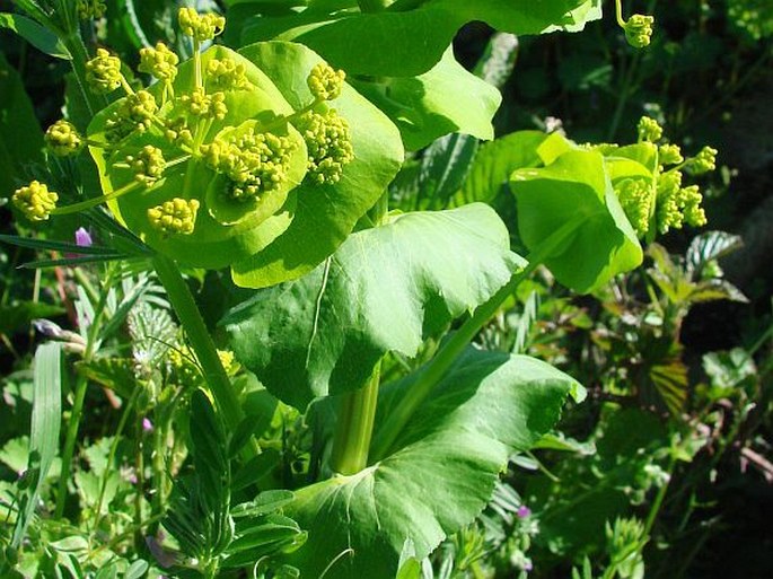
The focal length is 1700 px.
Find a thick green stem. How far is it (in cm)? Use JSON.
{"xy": [462, 342], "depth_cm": 64.5}
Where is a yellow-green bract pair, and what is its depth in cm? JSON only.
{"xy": [244, 166], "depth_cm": 50.0}
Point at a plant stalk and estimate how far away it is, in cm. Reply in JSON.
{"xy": [79, 400], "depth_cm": 66.2}
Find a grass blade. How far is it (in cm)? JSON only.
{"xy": [41, 430], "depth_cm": 60.0}
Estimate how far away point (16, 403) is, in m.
0.790
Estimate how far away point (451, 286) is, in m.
0.585
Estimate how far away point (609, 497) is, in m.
0.808
